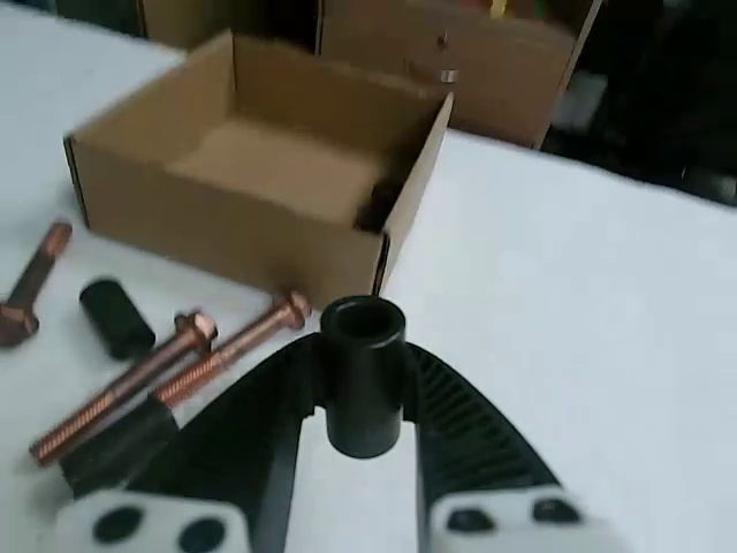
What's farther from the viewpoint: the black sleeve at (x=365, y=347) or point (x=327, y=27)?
point (x=327, y=27)
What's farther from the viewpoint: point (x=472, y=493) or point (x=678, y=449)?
point (x=678, y=449)
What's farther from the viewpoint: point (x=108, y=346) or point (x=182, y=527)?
point (x=108, y=346)
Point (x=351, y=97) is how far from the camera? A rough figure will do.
35 centimetres
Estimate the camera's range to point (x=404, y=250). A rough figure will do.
30 centimetres
